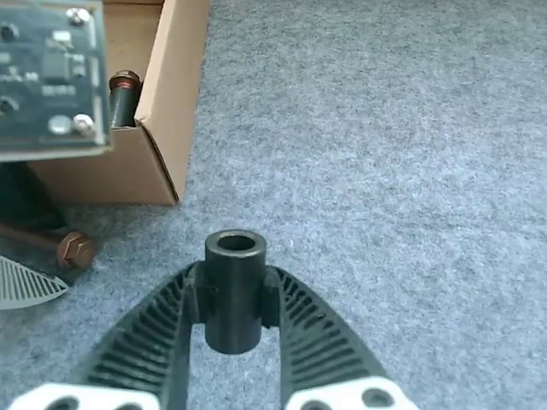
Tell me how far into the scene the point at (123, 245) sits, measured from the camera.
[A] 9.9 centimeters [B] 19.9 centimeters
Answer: B
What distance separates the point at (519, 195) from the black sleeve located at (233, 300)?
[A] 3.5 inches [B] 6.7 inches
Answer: B
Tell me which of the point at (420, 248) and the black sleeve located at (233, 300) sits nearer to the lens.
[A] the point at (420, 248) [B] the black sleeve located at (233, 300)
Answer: B
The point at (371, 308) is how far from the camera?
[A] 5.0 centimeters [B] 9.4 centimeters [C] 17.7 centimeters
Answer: C
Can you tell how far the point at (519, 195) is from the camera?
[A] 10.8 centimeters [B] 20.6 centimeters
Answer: B
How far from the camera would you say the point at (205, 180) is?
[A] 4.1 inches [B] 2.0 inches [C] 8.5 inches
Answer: C
